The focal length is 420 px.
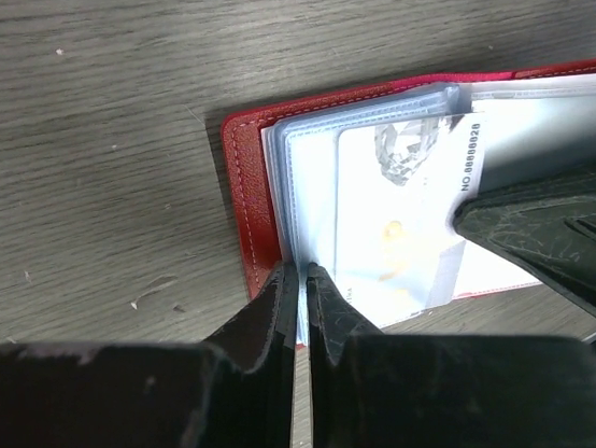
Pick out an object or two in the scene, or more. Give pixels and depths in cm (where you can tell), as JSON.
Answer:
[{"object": "pale blue clear sleeve", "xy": [282, 165]}, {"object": "whitish credit card", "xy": [395, 213], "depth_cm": 14.8}]

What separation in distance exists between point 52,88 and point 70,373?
0.312ft

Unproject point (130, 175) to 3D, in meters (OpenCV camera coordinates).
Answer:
(-0.048, -0.014, 0.122)

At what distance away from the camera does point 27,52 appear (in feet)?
0.327

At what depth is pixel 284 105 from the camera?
5.09 inches

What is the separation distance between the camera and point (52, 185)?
0.114 m

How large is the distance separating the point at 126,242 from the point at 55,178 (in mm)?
27

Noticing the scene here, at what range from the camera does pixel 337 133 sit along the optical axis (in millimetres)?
127

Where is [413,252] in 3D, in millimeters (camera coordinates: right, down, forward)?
(44, 11, 161)

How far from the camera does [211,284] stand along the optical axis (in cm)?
15.0

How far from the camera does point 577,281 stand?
0.495 ft

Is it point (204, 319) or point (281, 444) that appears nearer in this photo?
point (281, 444)

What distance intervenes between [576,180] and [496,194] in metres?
0.025

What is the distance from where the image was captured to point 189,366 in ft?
0.108

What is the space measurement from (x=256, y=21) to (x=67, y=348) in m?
0.108

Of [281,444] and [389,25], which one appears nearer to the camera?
[281,444]

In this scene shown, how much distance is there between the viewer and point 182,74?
0.381ft

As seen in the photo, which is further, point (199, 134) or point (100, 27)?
point (199, 134)
